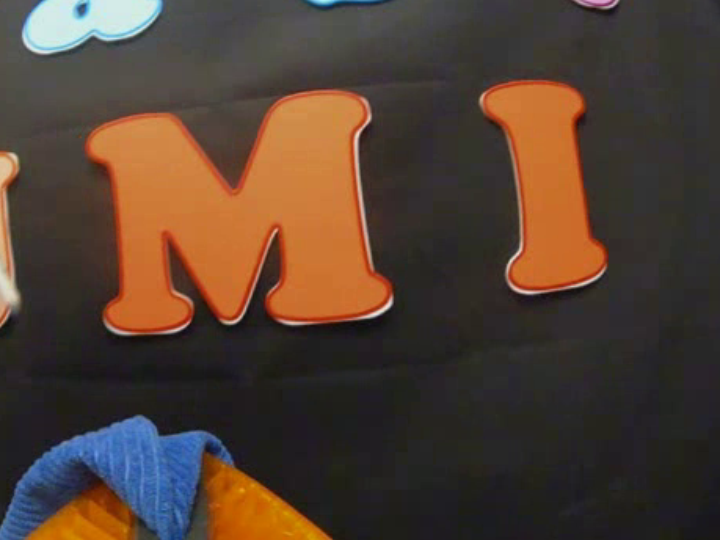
If I'm looking through this camera, how far away is pixel (x=2, y=338)? Report lengths in centimetres. Number only.
Answer:
60.2
Estimate depth: pixel (x=454, y=217). Report lengths in centimetres. Number only.
Answer:
63.5
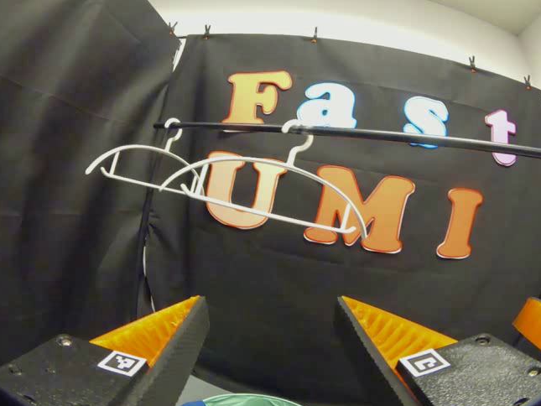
If I'm looking through this camera, how far away is pixel (x=422, y=235)? Report lengths in centimetres. Number only.
Answer:
85.5
Estimate depth: pixel (x=284, y=145). Report lengths in centimetres. Number only.
Answer:
99.3
